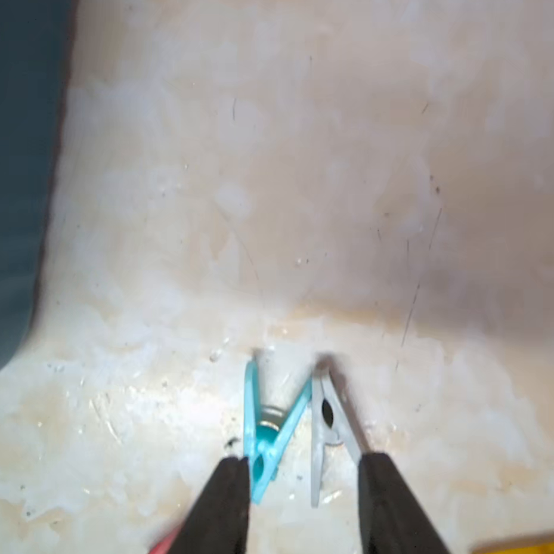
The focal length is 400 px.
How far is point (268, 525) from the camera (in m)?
0.186
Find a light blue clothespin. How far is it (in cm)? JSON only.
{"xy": [269, 433], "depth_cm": 17.7}
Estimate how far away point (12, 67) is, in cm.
14.8
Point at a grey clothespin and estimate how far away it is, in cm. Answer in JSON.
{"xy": [333, 427], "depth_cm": 17.8}
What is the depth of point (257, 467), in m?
0.179
